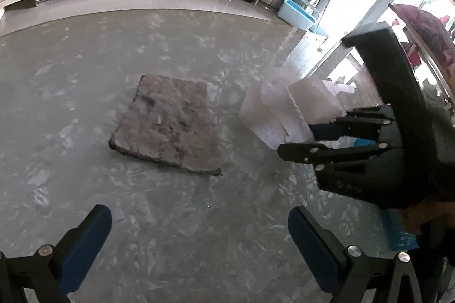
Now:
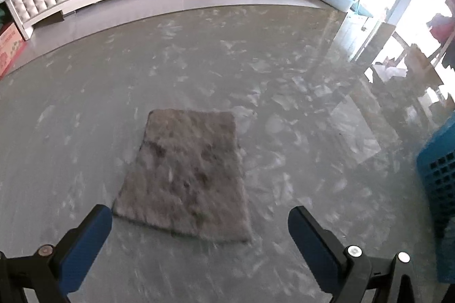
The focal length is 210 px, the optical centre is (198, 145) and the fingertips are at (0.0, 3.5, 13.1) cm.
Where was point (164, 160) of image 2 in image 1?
[154, 109]
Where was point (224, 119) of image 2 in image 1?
[199, 86]
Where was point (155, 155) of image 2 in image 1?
[146, 105]
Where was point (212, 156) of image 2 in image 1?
[190, 110]
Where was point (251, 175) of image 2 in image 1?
[218, 129]
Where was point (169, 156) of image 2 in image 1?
[158, 106]
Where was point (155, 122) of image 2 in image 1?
[146, 82]
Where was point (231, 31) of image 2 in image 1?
[204, 30]
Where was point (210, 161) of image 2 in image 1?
[188, 113]
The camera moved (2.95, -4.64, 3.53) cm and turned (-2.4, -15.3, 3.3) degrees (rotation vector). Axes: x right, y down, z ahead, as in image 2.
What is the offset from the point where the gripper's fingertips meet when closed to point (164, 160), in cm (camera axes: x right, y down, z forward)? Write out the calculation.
In image 1: (154, 109)
Lens distortion: small
Without the rotation = (154, 109) rotated by (2.4, 15.3, -3.3) degrees = (208, 102)
Shift in y = 102 - 160 = -58 px
Pixels from centre = 102 - 145 = -43 px
Depth = (focal length × move down - pixels from centre × move ahead) / shift = (210 × (-4.64) - (-43) × 3.53) / (-58) = (-974.4 - (-151.79)) / (-58) = -822.61 / (-58) = 14.2 cm
Right of the camera = (x - centre x) × depth / focal length = (164 - 198) × 14.2 / 210 = -2.3 cm
Down from the camera = (y - centre y) × depth / focal length = (160 - 145) × 14.2 / 210 = 1.0 cm
Offset = (right, down, depth) - fingertips = (-2.3, 1.0, 14.2) - (0.0, 3.5, 13.1) = (-2.3, -2.5, 1.1) cm
Would closing now pinch that exact spot? no
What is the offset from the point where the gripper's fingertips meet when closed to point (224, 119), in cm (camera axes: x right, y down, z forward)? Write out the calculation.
In image 1: (199, 86)
Lens distortion: small
Without the rotation = (199, 86) rotated by (2.4, 15.3, -3.3) degrees = (253, 72)
Shift in y = 72 - 119 = -47 px
Pixels from centre = 72 - 145 = -73 px
Depth = (focal length × move down - pixels from centre × move ahead) / shift = (210 × (-4.64) - (-73) × 3.53) / (-47) = (-974.4 - (-257.69)) / (-47) = -716.71 / (-47) = 15.2 cm
Right of the camera = (x - centre x) × depth / focal length = (224 - 198) × 15.2 / 210 = 1.9 cm
Down from the camera = (y - centre y) × depth / focal length = (119 - 145) × 15.2 / 210 = -1.9 cm
Offset = (right, down, depth) - fingertips = (1.9, -1.9, 15.2) - (0.0, 3.5, 13.1) = (1.9, -5.4, 2.1) cm
Would closing now pinch that exact spot? no
